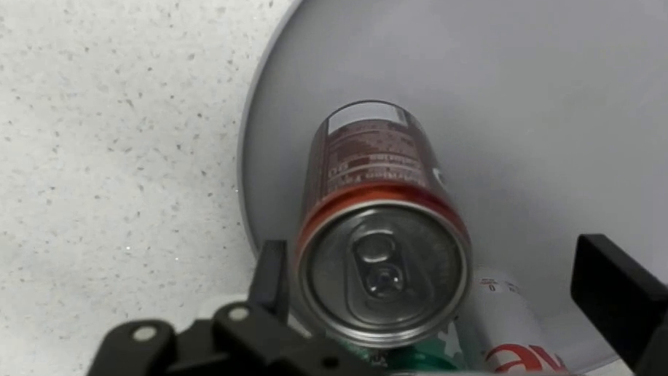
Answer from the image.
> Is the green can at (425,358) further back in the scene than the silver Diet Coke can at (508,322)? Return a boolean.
false
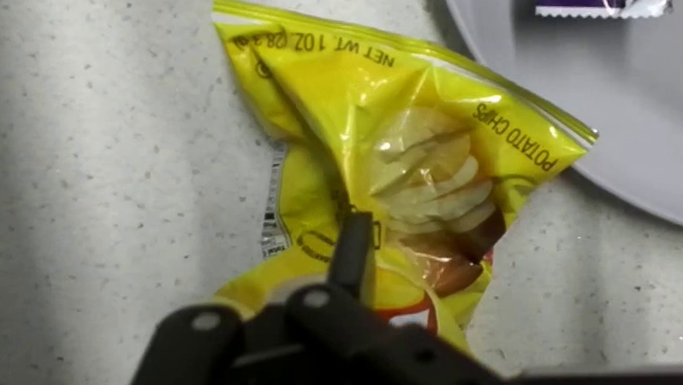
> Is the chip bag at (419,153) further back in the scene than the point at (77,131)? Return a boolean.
false
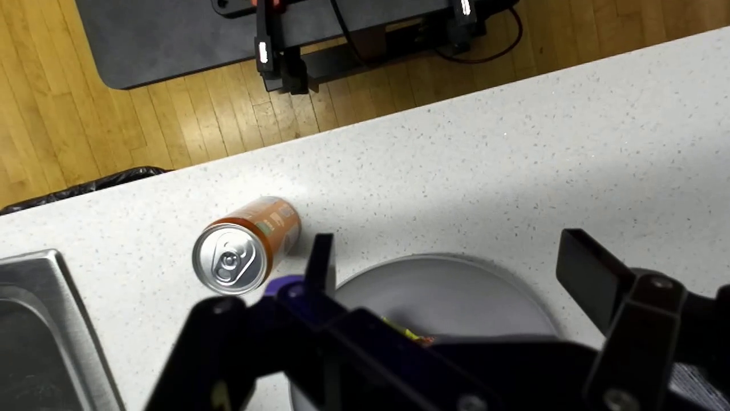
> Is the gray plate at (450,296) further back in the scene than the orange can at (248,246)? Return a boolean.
true
